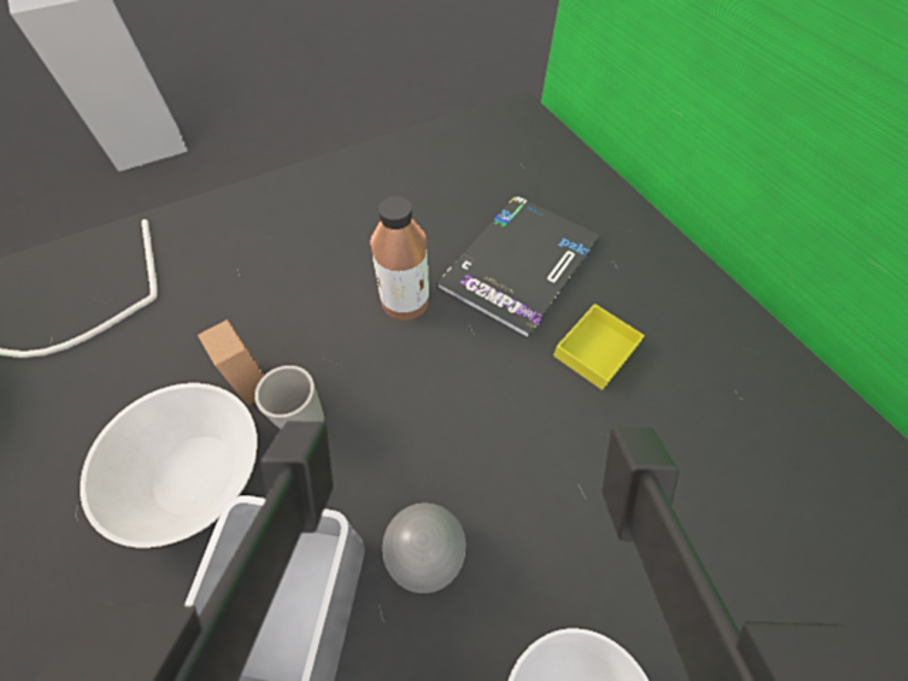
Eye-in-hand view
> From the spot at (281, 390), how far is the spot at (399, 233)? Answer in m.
0.185
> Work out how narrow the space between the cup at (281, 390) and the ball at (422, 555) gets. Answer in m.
0.118
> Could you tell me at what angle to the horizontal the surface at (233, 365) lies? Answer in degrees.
89
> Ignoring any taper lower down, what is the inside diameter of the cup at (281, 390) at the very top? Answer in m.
0.046
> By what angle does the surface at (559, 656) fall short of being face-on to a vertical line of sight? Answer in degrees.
0
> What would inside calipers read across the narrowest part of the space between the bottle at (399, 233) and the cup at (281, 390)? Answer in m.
0.124
